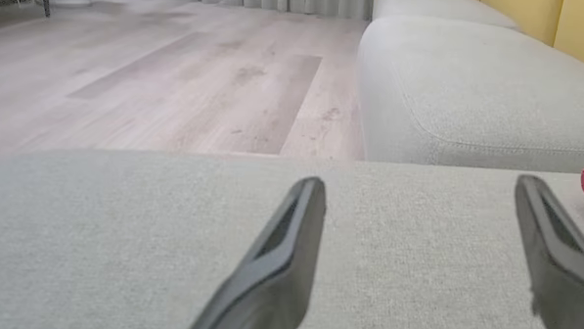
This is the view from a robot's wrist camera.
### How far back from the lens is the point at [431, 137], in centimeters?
63.4

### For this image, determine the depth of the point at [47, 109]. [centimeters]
158.0

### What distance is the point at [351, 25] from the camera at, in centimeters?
322.6

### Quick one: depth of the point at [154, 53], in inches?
88.4

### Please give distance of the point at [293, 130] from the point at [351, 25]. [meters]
1.972

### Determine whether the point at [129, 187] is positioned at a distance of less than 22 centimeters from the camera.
No.

